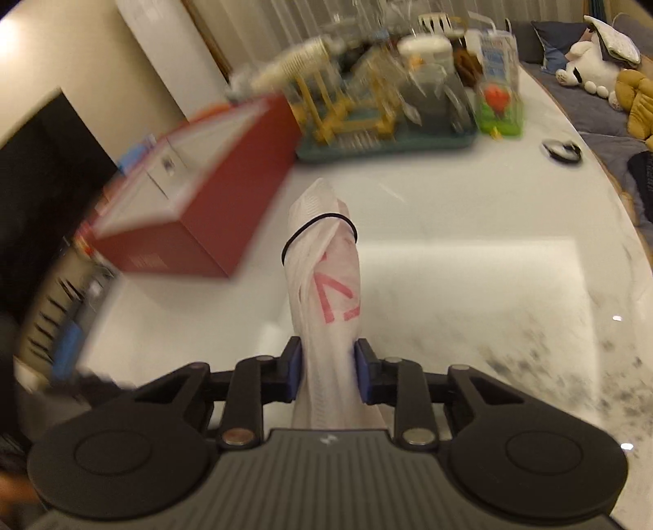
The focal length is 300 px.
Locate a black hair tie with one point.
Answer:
(324, 216)

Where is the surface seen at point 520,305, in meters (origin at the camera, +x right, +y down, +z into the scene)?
(0.137, 0.016, 0.192)

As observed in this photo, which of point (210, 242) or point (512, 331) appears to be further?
point (210, 242)

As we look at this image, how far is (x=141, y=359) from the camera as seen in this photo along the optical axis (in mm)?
293

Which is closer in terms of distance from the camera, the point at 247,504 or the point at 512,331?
the point at 247,504

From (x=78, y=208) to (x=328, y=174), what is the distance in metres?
1.563

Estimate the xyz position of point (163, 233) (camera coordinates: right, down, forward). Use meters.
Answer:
(-0.163, -0.048, 0.262)

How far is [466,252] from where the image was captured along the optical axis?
0.766 feet

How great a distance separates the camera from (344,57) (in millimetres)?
499

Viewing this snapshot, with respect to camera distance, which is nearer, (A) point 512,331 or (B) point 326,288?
(B) point 326,288

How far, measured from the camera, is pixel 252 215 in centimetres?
32.9

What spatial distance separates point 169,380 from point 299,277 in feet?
0.245

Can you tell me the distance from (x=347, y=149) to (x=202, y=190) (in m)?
0.189

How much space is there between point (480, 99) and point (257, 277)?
35.1 centimetres

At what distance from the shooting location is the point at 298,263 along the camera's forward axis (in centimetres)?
14.1

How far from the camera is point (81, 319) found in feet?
3.658

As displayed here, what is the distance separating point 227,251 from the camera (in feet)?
0.980

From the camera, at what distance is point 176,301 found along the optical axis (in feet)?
1.068

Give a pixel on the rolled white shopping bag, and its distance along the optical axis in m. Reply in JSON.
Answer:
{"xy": [325, 285], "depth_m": 0.135}
